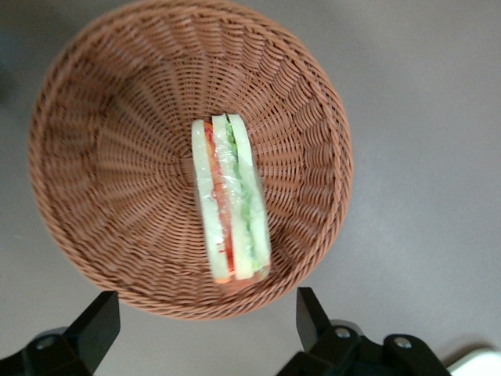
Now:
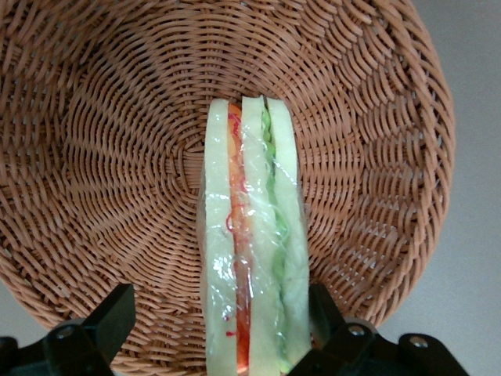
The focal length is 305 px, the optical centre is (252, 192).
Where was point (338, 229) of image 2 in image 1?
[295, 195]
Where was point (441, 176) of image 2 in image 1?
[344, 146]
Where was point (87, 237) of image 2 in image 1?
[121, 230]
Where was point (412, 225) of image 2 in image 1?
[334, 181]
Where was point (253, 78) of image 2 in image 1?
[217, 102]
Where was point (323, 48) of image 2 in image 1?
[261, 75]
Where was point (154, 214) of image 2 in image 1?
[166, 205]
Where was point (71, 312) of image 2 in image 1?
[120, 280]
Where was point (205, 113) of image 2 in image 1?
[190, 130]
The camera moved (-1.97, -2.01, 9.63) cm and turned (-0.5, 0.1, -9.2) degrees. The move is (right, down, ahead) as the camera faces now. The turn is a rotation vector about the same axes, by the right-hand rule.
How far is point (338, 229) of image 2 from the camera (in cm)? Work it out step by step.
Match in image 1: (295, 195)
Lens distortion: small
Corrected for the turn = (295, 195) rotated by (0.5, -0.1, 9.2) degrees = (294, 199)
Parallax in x = 294 − 338 = -44 px
Pixels from centre = 294 − 252 = 42 px
Depth = (focal length × move right − pixels from centre × move ahead) ÷ parallax = (305 × (-1.97) − 42 × 9.63) ÷ (-44) = (-600.85 − 404.46) ÷ (-44) = -1005.31 ÷ (-44) = 22.8 cm
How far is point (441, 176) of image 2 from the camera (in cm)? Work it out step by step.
Match in image 1: (344, 146)
Lens distortion: small
Corrected for the turn = (344, 146) rotated by (0.5, -0.1, 9.2) degrees = (350, 159)
Parallax in x = 350 − 441 = -91 px
Pixels from centre = 350 − 252 = 98 px
Depth = (focal length × move right − pixels from centre × move ahead) ÷ parallax = (305 × (-1.97) − 98 × 9.63) ÷ (-91) = (-600.85 − 943.74) ÷ (-91) = -1544.59 ÷ (-91) = 17.0 cm
